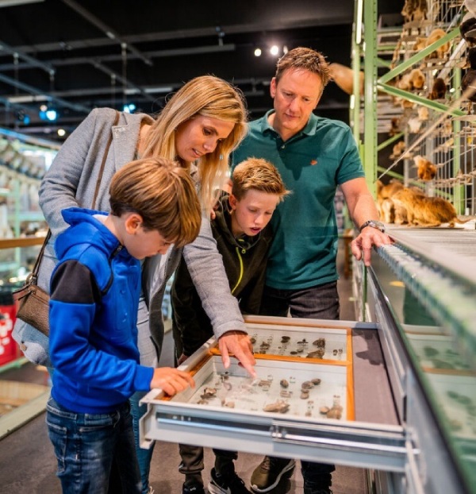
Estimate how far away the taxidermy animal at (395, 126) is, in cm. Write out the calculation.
Edge pixels: (394, 117), (394, 135)
True span ≈ 23.4 cm
Span in the image = 135 − 117 = 18 px
Focal length ≈ 470 px
Distance from the camera = focal length × true span / span in the image = 470 × 23.4 / 18 = 611.0 cm
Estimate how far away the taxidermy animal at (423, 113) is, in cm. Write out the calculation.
Edge pixels: (423, 106), (423, 121)
True span ≈ 12.4 cm
Span in the image = 121 − 106 = 15 px
Distance from the camera = focal length × true span / span in the image = 470 × 12.4 / 15 = 388.5 cm
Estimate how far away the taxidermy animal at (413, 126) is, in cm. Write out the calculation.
Edge pixels: (415, 116), (415, 133)
True span ≈ 15.7 cm
Span in the image = 133 − 116 = 17 px
Distance from the camera = focal length × true span / span in the image = 470 × 15.7 / 17 = 434.1 cm
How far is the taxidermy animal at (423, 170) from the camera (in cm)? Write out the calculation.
Edge pixels: (424, 157), (424, 181)
True span ≈ 18.8 cm
Span in the image = 181 − 157 = 24 px
Distance from the camera = focal length × true span / span in the image = 470 × 18.8 / 24 = 368.2 cm
